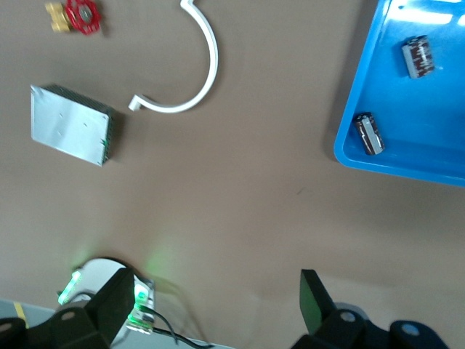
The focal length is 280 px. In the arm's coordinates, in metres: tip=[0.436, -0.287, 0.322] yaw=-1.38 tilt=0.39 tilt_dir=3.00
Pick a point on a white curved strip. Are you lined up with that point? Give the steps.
White curved strip: pixel (139, 101)
Where the gripper would land: (254, 127)
Error right in the picture ≈ -0.180 m
Error up in the picture ≈ 0.046 m
Picture right, in the arm's axes = (cos(yaw), sin(yaw)) = (cos(-1.38), sin(-1.38)) = (0.190, -0.982)
Picture up, in the arm's axes = (-sin(yaw), cos(yaw)) = (0.982, 0.190)
Move = error right * picture right + error up * picture up = -0.180 * (0.190, -0.982) + 0.046 * (0.982, 0.190) = (0.011, 0.185) m
Target = tip + move = (0.436, -0.287) + (0.011, 0.185) = (0.447, -0.102) m
Length of the move = sqrt(0.011^2 + 0.185^2) = 0.185 m
Lined up (within 0.02 m)? 0.185 >= 0.02, so no
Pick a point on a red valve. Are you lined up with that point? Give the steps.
Red valve: pixel (83, 14)
Where the gripper would land: (254, 127)
Error right in the picture ≈ -0.236 m
Error up in the picture ≈ 0.167 m
Picture right, in the arm's axes = (cos(yaw), sin(yaw)) = (cos(-1.38), sin(-1.38)) = (0.190, -0.982)
Picture up, in the arm's axes = (-sin(yaw), cos(yaw)) = (0.982, 0.190)
Move = error right * picture right + error up * picture up = -0.236 * (0.190, -0.982) + 0.167 * (0.982, 0.190) = (0.119, 0.263) m
Target = tip + move = (0.436, -0.287) + (0.119, 0.263) = (0.555, -0.024) m
Length of the move = sqrt(0.119^2 + 0.263^2) = 0.289 m
Lined up (within 0.02 m)? 0.289 >= 0.02, so no
